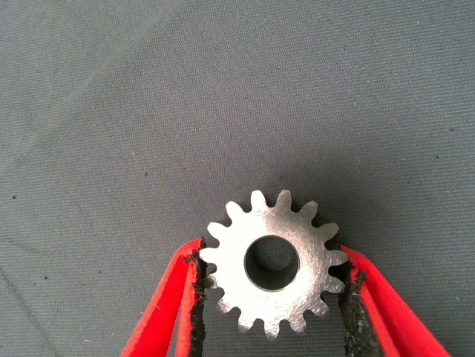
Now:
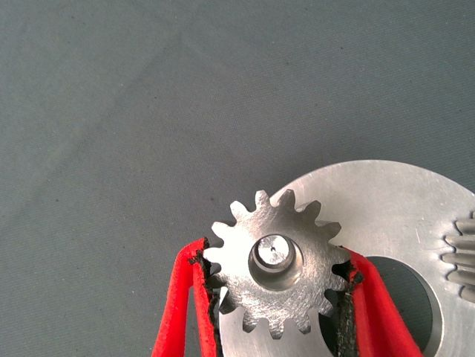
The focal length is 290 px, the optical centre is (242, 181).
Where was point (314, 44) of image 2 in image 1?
out of view
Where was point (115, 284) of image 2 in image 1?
[331, 89]
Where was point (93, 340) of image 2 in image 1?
[298, 154]
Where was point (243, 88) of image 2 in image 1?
out of view
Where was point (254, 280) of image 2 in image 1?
moved
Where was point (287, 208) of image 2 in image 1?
moved
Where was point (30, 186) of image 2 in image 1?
out of view
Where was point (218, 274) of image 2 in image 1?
moved
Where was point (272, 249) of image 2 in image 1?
moved
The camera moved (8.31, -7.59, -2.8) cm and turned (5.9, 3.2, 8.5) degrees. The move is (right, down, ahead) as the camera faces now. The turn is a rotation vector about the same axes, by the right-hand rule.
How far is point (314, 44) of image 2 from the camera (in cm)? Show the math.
In image 1: out of view, so can't triangulate
Estimated depth ≈ 15.1 cm
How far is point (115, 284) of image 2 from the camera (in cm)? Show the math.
In image 1: (331, 89)
Lens distortion: small
With the camera's turn undone = (331, 89) rotated by (-5.9, -3.2, -8.5) degrees = (300, 112)
Parallax in x = 300 - 115 = 185 px
Pixels from centre = 300 - 242 = 58 px
Depth = (focal length · move right - pixels from centre · move ahead) / parallax = (290 · 8.31 - 58 · (-2.8)) / 185 = (2409.9 - (-162.4)) / 185 = 2572.3 / 185 = 13.9 cm
